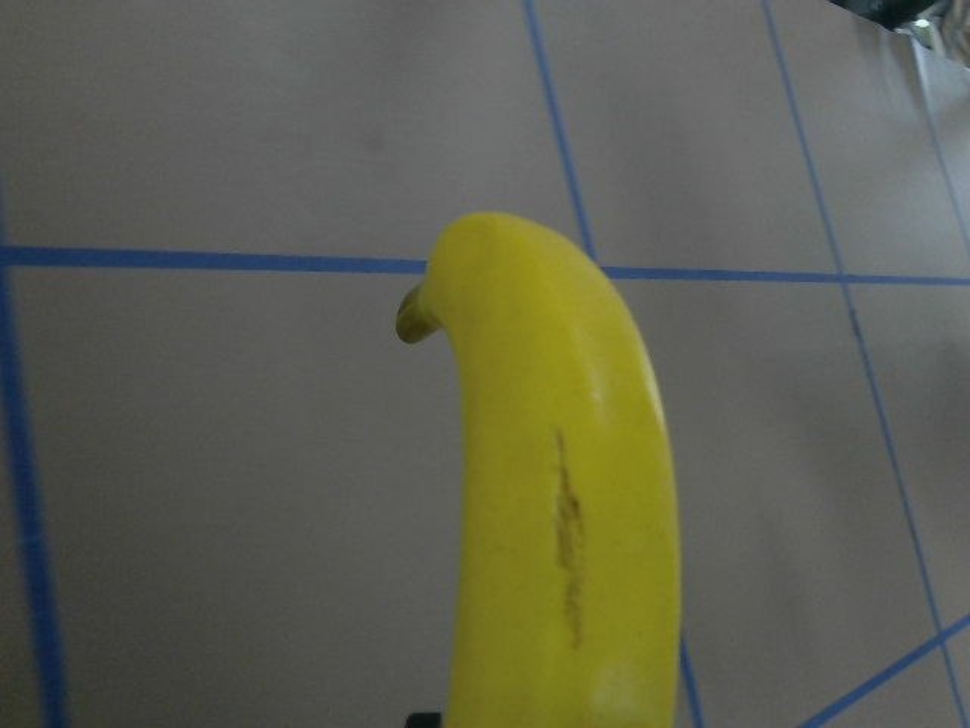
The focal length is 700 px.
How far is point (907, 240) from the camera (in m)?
0.920
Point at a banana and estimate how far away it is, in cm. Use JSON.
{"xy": [567, 630], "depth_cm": 8.8}
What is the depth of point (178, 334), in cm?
37.5
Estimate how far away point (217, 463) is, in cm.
37.1
